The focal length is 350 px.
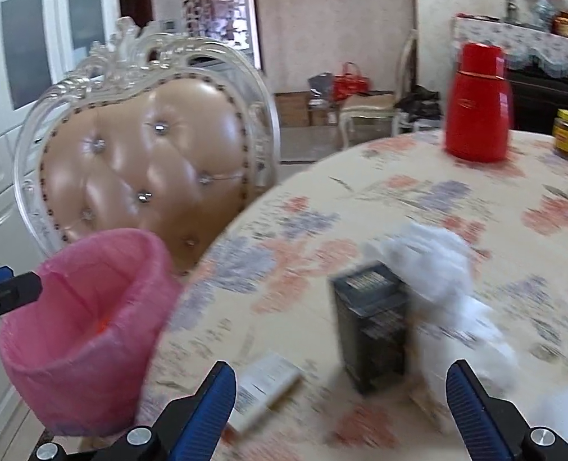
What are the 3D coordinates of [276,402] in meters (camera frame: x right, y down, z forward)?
(-0.008, 0.125, 0.231)

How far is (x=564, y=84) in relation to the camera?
5.391ft

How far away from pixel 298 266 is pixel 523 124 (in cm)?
226.7

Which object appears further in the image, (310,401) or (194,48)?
(194,48)

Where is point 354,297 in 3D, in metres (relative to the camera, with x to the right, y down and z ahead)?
(0.041, 0.039, 0.194)

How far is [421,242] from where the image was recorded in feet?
0.69

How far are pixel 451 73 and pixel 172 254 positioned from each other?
248.6 centimetres

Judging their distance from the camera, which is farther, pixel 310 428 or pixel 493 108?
pixel 493 108

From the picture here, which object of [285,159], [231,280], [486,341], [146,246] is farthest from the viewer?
[285,159]

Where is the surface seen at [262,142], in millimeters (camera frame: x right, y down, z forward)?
(-44, -165, 635)

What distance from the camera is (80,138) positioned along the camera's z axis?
556mm

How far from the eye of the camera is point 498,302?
27.6cm

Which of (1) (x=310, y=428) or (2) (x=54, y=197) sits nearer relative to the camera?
(1) (x=310, y=428)

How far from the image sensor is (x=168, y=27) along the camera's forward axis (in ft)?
9.42

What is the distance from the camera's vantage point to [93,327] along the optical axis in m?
0.46

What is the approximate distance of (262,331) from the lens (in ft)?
0.97

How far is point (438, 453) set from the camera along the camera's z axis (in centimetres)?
17.1

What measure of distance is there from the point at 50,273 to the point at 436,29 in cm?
273.9

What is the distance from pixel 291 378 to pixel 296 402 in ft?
0.07

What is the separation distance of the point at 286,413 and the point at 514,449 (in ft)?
0.63

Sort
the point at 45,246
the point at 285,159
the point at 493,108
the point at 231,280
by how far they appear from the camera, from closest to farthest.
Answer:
the point at 231,280, the point at 493,108, the point at 45,246, the point at 285,159

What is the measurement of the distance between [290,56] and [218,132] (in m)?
3.76

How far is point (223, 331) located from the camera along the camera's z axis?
11.95 inches
